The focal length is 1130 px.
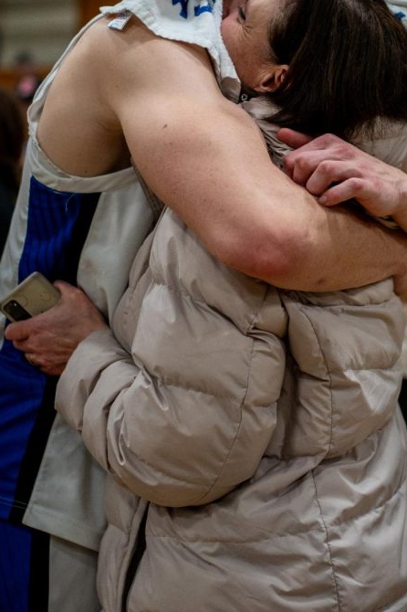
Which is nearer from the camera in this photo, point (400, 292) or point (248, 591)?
point (248, 591)

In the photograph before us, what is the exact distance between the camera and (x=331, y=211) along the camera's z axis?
1338 millimetres

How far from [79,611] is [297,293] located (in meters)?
0.55

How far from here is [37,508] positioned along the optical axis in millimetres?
1512

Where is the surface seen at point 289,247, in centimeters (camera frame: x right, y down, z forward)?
(10, -7, 126)

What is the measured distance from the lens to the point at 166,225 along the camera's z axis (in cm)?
133

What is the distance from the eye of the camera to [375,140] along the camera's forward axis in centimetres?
140

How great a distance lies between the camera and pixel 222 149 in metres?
1.26

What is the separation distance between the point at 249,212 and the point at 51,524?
1.75 feet

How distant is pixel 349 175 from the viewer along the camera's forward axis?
51.8 inches

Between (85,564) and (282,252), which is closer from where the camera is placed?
(282,252)

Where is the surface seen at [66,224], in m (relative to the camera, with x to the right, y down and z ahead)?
(-0.18, -0.11, 1.50)

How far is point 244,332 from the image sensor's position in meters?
1.28

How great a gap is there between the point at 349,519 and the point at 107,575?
1.02 ft

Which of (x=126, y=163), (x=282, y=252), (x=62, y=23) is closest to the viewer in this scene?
(x=282, y=252)

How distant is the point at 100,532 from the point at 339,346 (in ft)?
1.43

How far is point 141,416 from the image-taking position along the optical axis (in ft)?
4.20

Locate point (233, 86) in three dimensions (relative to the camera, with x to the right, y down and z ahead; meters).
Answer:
(0.04, -0.26, 1.36)

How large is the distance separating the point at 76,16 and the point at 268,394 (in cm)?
1239

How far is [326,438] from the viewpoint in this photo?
1.32 metres

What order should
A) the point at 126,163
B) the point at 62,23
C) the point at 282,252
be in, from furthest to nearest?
the point at 62,23
the point at 126,163
the point at 282,252

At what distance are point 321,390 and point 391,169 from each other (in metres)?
0.30

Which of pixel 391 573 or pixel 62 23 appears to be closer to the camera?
pixel 391 573
